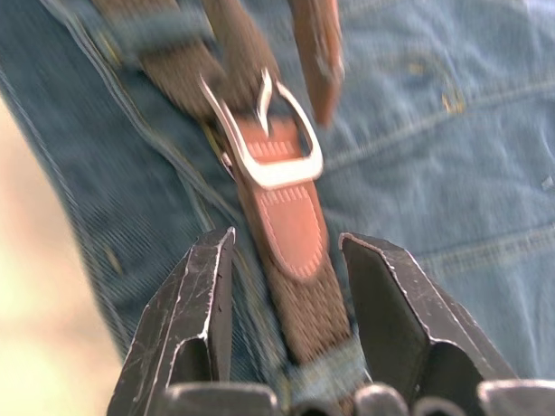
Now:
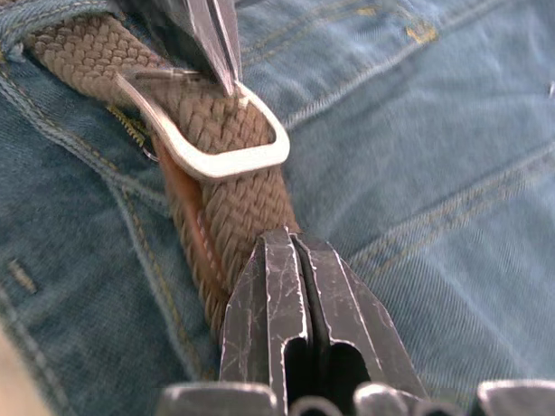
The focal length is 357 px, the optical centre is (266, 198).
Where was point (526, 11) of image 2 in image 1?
[541, 110]
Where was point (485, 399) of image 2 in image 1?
on the gripper
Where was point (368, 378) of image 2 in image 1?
on the gripper
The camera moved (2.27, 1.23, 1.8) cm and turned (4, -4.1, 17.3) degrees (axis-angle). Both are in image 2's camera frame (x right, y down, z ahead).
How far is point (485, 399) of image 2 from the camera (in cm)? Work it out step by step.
Match in image 1: it moves with the camera, so can't triangulate
Estimated depth: about 4.6 cm
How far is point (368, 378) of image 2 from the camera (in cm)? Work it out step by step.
Match in image 1: it moves with the camera, so can't triangulate
Estimated depth: about 5.4 cm
